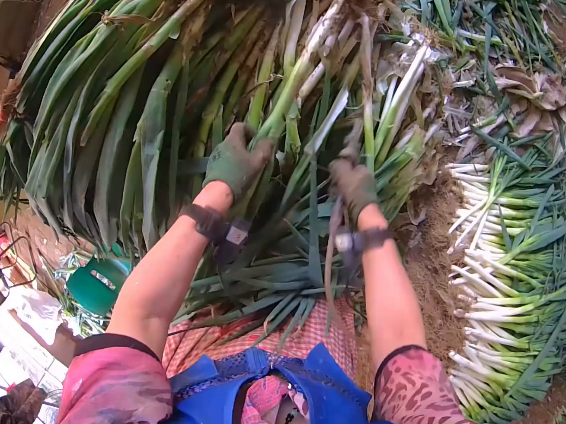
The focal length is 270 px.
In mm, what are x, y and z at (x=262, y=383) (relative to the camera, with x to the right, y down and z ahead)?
(-16, 146, 192)

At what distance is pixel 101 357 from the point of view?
16.5cm

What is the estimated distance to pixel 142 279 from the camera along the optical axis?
0.902 ft

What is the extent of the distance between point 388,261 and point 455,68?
0.952 meters

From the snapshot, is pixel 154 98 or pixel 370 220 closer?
pixel 154 98

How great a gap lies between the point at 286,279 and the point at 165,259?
0.327 metres

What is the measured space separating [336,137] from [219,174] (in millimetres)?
332

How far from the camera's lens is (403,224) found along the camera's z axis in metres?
1.121

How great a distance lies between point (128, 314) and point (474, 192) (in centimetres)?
122.9

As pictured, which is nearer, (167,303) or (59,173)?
(167,303)

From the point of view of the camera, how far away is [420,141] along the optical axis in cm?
66.0

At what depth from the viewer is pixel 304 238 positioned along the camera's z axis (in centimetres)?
56.3

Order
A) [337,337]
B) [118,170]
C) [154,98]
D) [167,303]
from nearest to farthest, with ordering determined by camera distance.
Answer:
1. [167,303]
2. [154,98]
3. [118,170]
4. [337,337]

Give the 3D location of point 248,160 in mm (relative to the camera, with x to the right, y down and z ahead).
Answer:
(-50, -74, 377)

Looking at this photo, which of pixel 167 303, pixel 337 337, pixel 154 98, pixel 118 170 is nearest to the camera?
pixel 167 303

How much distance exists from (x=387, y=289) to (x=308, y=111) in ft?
1.244

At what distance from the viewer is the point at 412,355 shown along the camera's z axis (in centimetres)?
26.0

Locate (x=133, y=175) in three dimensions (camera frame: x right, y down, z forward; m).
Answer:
(-0.259, -0.064, 0.408)

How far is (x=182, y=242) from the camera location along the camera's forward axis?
315 mm

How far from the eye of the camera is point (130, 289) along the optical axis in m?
0.272

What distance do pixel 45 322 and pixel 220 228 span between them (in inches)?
87.49

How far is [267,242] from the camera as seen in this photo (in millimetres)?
558

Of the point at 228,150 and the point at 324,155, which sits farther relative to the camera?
the point at 324,155
